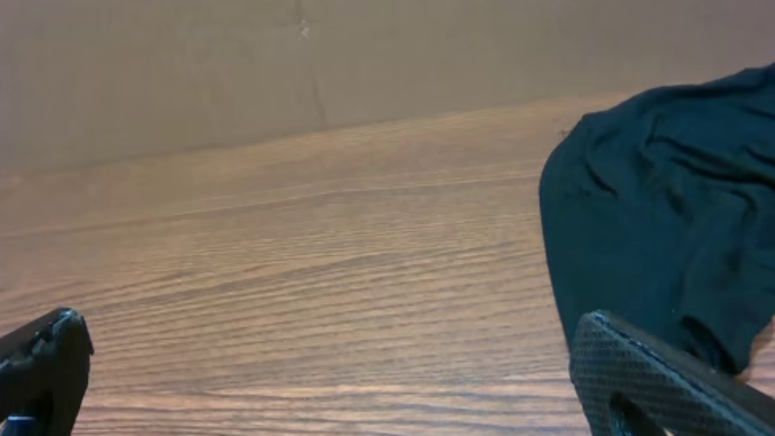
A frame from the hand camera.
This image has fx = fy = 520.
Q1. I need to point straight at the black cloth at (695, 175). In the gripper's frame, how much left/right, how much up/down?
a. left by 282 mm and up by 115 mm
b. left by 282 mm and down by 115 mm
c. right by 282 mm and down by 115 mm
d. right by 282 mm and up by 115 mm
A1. c

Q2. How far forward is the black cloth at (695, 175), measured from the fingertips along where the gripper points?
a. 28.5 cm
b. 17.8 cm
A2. a

